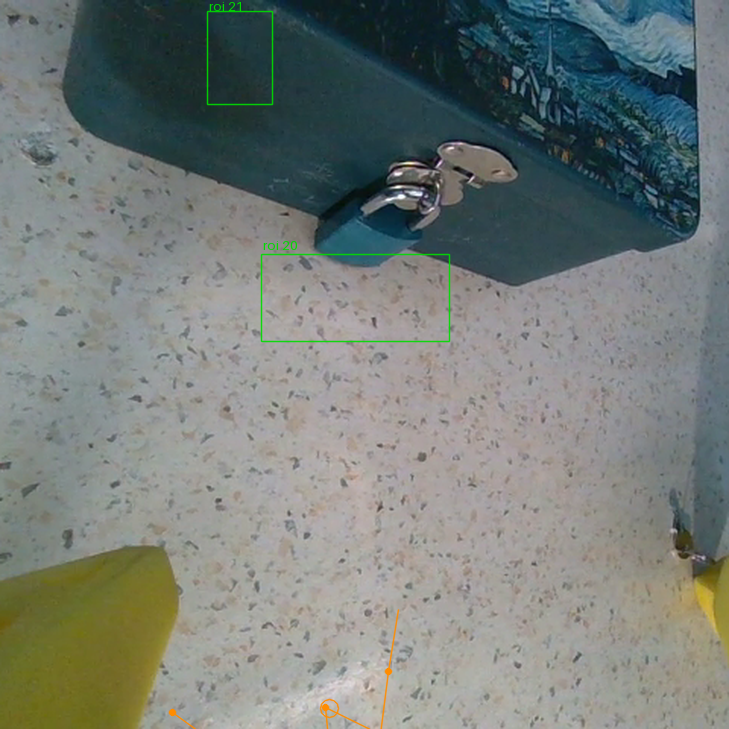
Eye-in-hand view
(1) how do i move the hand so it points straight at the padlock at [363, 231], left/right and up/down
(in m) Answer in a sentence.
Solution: To face the padlock at [363, 231] head-on, the hand should translate 0.024 meters to the left and 0.029 meters up.
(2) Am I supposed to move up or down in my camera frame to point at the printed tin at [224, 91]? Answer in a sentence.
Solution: To be aimed dead at the printed tin at [224, 91], I should move in my camera view up.
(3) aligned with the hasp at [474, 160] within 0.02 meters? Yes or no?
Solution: no
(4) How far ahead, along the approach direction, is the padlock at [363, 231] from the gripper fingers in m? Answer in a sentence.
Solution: In the gripper's forward direction, the gap from the tips to the padlock at [363, 231] measures 0.102 meters.
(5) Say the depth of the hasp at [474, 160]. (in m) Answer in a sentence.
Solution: Along the camera's viewing axis, the hasp at [474, 160] is 0.143 meters out.
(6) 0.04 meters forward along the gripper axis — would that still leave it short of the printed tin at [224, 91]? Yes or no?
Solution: yes
